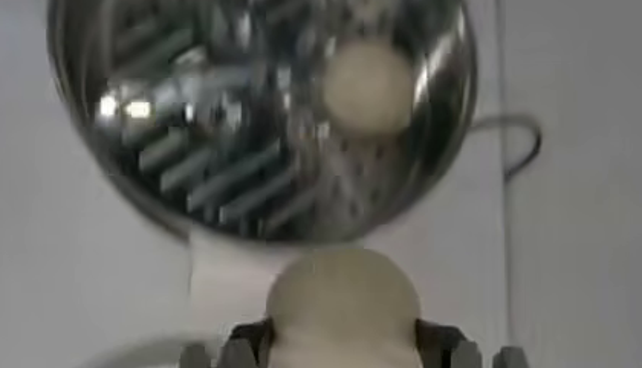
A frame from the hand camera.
quick q: point <168, 11> farther from cam than point <492, 92>?
no
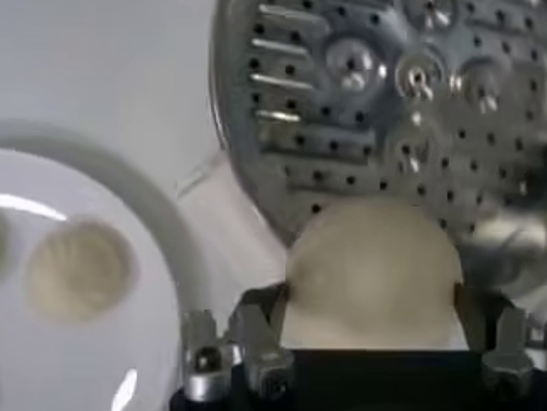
quick q: point <522, 10> farther from cam than point <189, 142>?
no
